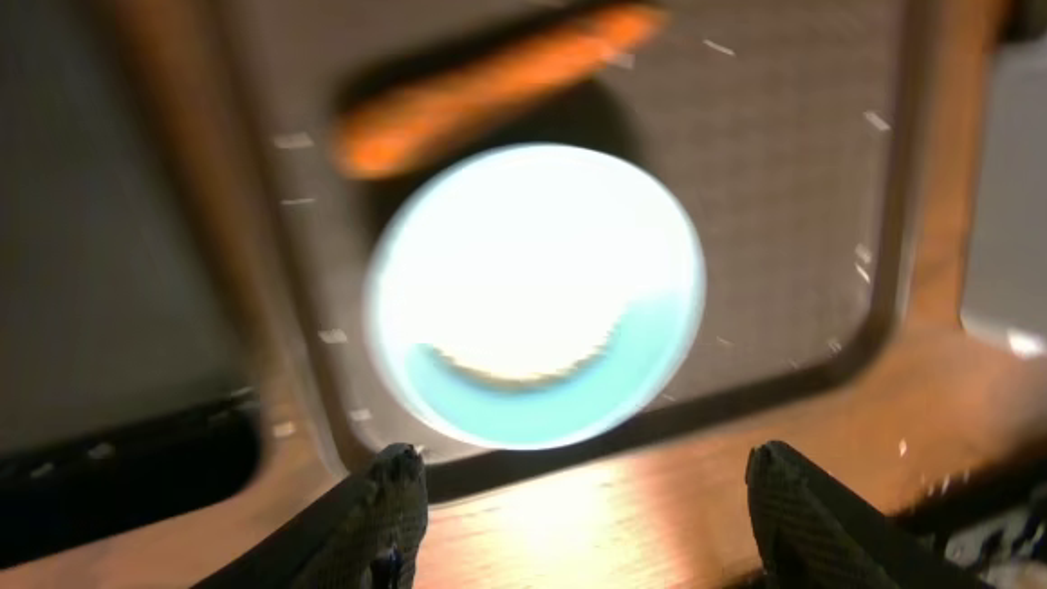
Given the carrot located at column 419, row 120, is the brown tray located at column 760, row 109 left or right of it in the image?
Right
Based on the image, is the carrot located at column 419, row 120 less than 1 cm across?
No
